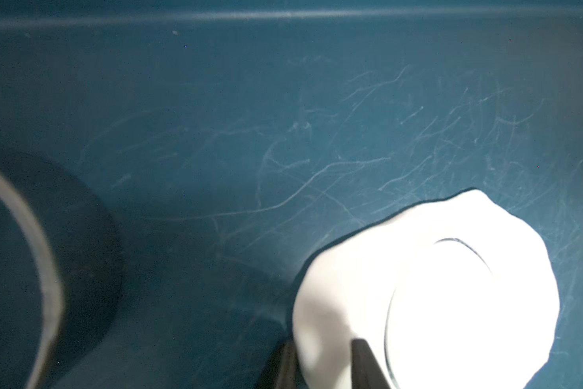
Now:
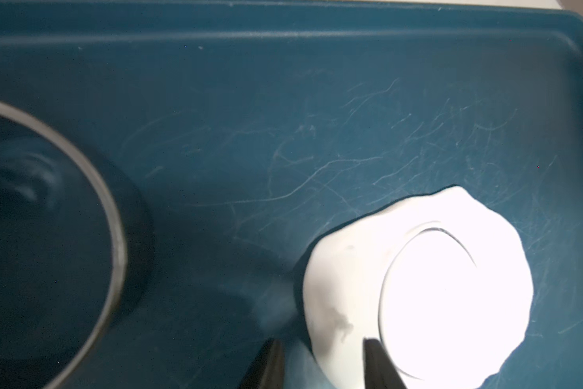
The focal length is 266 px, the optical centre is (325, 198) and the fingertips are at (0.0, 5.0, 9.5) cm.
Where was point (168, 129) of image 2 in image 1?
[137, 131]
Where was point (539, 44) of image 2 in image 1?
[571, 23]
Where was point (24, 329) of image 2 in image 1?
out of view
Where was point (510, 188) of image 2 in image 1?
[535, 190]
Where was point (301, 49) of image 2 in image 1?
[294, 32]
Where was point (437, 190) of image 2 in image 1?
[453, 194]
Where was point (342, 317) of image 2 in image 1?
[342, 344]
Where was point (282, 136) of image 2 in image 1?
[272, 136]
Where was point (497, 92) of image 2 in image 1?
[522, 80]
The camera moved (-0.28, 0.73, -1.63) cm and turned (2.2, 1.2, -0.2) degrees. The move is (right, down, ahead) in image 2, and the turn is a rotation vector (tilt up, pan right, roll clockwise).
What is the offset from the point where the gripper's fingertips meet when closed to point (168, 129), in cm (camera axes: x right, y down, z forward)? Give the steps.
Match in image 1: (137, 131)
Lens distortion: small
With the camera's turn undone = (137, 131) rotated by (-2.2, -1.2, 0.2) degrees = (130, 140)
Parallax in x = 130 - 168 = -38 px
Pixels from centre = 130 - 325 = -195 px
Depth = (focal length · move right - pixels from centre · move ahead) / parallax = (266 · (-0.28) - (-195) · (-1.63)) / (-38) = (-74.48 - 317.85) / (-38) = -392.33 / (-38) = 10.3 cm
Right of the camera ≈ -6.1 cm
Down from the camera ≈ -2.5 cm
From the fingertips = (right, down, depth) - fingertips = (-6.1, -2.5, 10.3) - (0.0, 5.0, 9.5) = (-6.1, -7.5, 0.8) cm
Would closing now pinch that exact spot? no
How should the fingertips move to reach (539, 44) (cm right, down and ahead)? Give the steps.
Match in image 1: (571, 23)
Lens distortion: small
With the camera's turn undone = (571, 23) rotated by (-2.2, -1.2, 0.2) degrees = (556, 41)
Parallax in x = 556 - 539 = 17 px
Pixels from centre = 556 - 325 = 231 px
Depth = (focal length · move right - pixels from centre · move ahead) / parallax = (266 · (-0.28) - 231 · (-1.63)) / 17 = (-74.48 - (-376.53)) / 17 = 302.05 / 17 = 17.8 cm
Right of the camera ≈ 14.4 cm
Down from the camera ≈ -9.7 cm
From the fingertips = (right, down, depth) - fingertips = (14.4, -9.7, 17.8) - (0.0, 5.0, 9.5) = (14.4, -14.7, 8.3) cm
Would closing now pinch that exact spot? no
